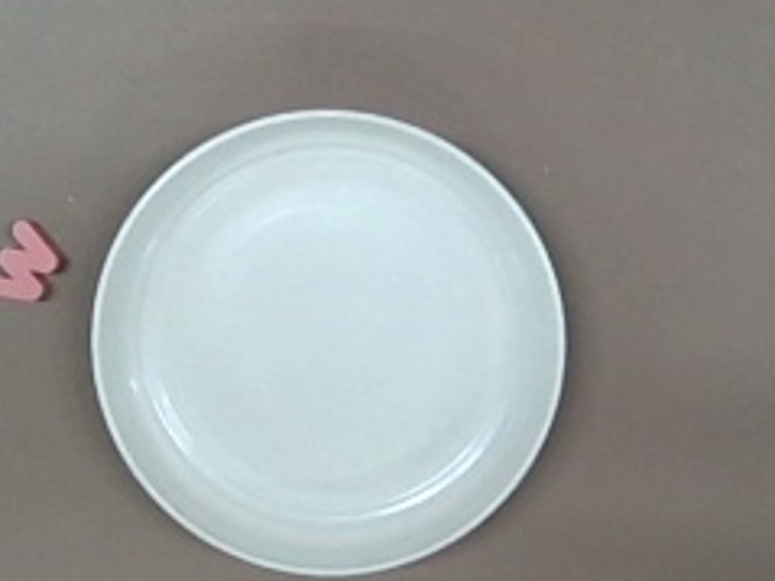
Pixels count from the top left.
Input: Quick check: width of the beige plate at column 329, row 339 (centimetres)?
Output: About 20.2 centimetres.
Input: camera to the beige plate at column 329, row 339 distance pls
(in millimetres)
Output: Maybe 547 millimetres.
